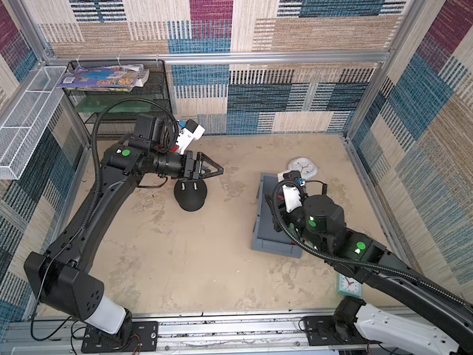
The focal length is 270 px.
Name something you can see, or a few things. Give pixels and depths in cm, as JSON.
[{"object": "green board on shelf", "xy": [98, 103], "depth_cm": 100.0}]
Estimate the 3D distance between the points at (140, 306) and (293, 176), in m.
0.585
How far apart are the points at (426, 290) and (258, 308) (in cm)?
45.5
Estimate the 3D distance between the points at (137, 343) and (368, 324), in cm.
57.5
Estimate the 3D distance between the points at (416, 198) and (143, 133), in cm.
88.4
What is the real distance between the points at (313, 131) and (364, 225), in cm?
48.4
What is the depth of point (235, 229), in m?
0.950
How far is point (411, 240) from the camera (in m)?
0.915
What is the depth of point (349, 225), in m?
0.957
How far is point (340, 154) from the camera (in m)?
1.172
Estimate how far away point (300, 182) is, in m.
0.589
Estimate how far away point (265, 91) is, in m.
1.107
